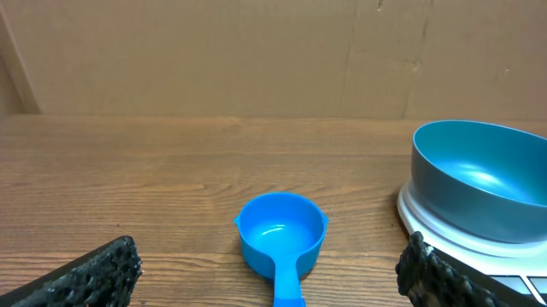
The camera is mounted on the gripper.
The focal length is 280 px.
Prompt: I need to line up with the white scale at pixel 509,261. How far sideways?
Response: right 22.8 cm

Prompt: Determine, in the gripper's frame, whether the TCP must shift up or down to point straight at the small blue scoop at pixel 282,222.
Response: down

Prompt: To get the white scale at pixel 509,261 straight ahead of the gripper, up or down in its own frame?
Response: down

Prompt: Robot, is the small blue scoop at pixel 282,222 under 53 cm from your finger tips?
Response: yes

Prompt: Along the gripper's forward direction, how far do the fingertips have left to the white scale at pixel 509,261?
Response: approximately 12.3 cm

